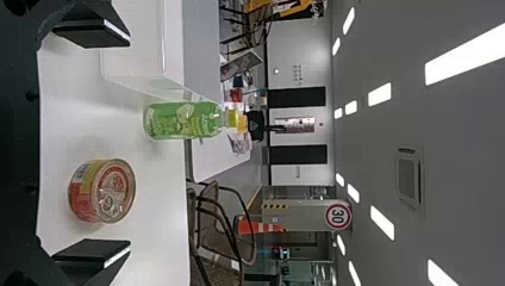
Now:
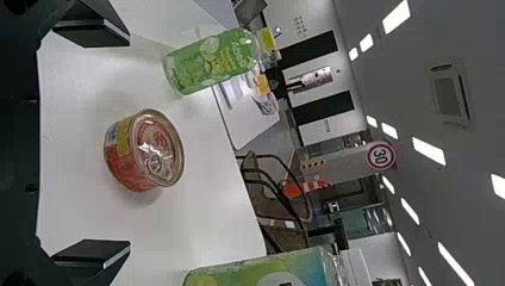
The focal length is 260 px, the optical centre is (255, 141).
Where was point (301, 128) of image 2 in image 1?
[273, 167]
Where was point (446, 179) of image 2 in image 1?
[392, 253]
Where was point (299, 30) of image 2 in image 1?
[295, 77]
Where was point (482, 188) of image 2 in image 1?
[420, 272]
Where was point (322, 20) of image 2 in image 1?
[318, 75]
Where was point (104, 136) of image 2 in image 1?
[73, 173]
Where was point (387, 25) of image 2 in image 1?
[371, 99]
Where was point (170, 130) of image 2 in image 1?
[130, 176]
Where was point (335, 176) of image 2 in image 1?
[291, 224]
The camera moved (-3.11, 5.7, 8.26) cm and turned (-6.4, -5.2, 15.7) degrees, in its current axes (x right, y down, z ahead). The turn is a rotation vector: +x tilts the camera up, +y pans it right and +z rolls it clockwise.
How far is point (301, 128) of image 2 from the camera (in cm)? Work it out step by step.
Match in image 1: (273, 167)
Lens distortion: small
Without the rotation = (273, 167) rotated by (6.4, 5.2, -15.7) degrees = (299, 129)
Parallax in x = 299 - 301 = -2 px, too small to triangulate
Estimated depth ≈ 767.0 cm
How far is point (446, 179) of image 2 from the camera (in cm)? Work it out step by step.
Match in image 1: (392, 253)
Lens distortion: small
Without the rotation = (392, 253) rotated by (6.4, 5.2, -15.7) degrees = (441, 181)
Parallax in x = 441 - 446 = -5 px, too small to triangulate
Estimated depth ≈ 366.2 cm
